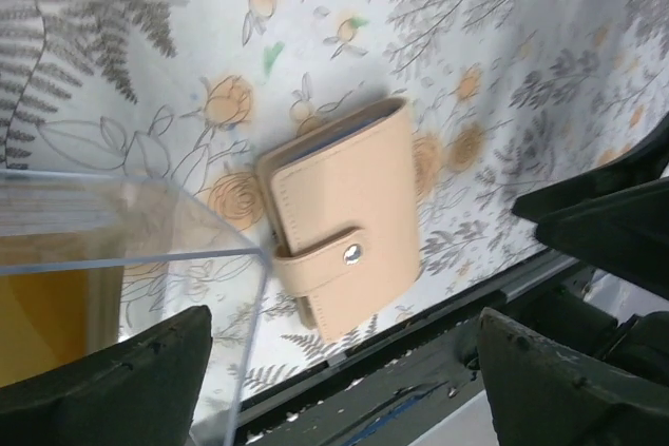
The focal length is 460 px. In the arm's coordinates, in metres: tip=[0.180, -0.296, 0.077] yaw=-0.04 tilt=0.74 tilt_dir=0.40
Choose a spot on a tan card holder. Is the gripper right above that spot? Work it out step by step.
Tan card holder: at (336, 176)
Where the gripper would land: (240, 235)
Error right in the picture ≈ 0.037 m
Error up in the picture ≈ 0.023 m
Picture right, in the arm's axes = (cos(yaw), sin(yaw)) = (cos(-0.04), sin(-0.04)) = (0.999, -0.040)
Picture up, in the arm's axes = (-sin(yaw), cos(yaw)) = (0.040, 0.999)
Move = error right × picture right + error up × picture up = 0.037 × (0.999, -0.040) + 0.023 × (0.040, 0.999) = (0.038, 0.021) m
Target = tip + move = (0.180, -0.296) + (0.038, 0.021) = (0.218, -0.275) m
Distance to move = √(0.038² + 0.021²) = 0.043 m
Lined up (within 0.02 m)? 0.043 ≥ 0.02, so no
